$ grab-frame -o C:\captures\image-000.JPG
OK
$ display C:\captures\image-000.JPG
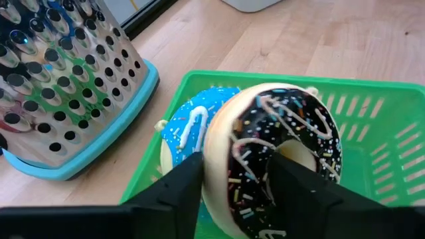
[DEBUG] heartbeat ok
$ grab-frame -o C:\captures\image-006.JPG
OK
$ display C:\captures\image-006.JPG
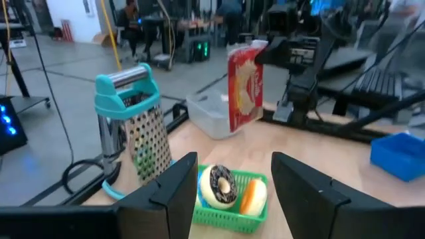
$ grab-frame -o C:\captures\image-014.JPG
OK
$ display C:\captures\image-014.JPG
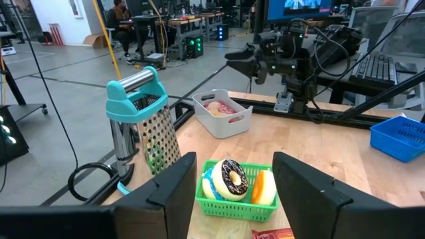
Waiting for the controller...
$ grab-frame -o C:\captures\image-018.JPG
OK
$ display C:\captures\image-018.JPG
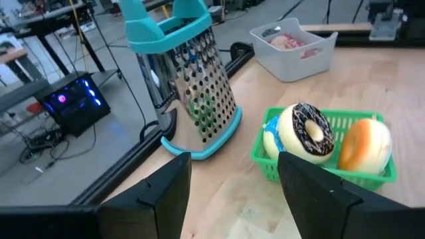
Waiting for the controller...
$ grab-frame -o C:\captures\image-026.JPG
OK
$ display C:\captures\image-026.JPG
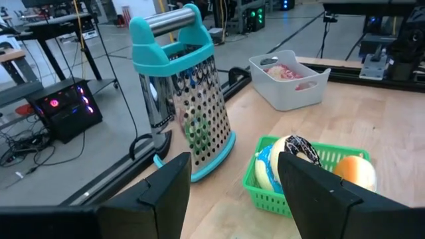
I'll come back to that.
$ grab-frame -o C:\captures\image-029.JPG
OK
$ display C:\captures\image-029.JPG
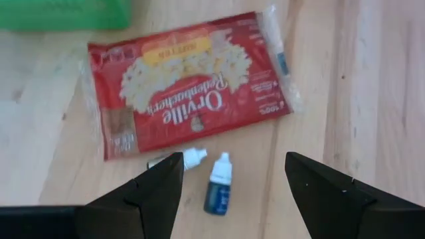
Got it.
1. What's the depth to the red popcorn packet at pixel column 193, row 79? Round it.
7 inches.
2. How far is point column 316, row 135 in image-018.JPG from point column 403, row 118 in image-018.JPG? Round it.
7 inches.
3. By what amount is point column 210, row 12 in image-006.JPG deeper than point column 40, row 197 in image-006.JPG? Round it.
139 inches.
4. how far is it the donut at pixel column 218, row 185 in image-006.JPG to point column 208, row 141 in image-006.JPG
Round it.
11 inches.
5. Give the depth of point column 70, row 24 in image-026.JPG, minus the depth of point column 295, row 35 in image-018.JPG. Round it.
71 inches.
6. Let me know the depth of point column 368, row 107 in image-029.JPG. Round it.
8 inches.
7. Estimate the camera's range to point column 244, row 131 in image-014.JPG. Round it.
27 inches.
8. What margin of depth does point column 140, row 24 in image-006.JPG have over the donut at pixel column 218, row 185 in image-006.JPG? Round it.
148 inches.
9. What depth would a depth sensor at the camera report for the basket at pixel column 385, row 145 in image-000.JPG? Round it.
5 inches.
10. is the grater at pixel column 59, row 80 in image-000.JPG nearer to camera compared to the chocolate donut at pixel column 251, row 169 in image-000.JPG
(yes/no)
No.
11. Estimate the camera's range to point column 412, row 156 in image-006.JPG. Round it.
23 inches.
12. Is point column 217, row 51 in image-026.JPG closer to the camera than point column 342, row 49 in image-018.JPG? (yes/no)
No.
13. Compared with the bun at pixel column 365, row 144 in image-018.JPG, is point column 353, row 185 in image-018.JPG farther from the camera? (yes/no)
No.
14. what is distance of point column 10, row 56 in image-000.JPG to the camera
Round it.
5 inches.
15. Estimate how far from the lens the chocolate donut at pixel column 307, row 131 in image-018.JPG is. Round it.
10 inches.
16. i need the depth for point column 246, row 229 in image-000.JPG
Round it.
3 inches.
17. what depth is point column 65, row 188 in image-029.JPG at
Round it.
7 inches.
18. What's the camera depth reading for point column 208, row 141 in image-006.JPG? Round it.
25 inches.
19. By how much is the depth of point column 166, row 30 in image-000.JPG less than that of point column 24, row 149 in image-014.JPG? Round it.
66 inches.
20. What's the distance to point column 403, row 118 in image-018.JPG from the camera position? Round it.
13 inches.
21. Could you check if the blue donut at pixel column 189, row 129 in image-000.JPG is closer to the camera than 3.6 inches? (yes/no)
No.
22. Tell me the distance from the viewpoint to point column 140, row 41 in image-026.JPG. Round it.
10 inches.
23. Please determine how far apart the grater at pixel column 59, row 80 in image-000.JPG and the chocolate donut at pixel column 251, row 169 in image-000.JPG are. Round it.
6 inches.
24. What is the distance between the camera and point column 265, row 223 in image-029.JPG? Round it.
7 inches.
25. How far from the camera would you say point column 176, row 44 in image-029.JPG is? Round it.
8 inches.
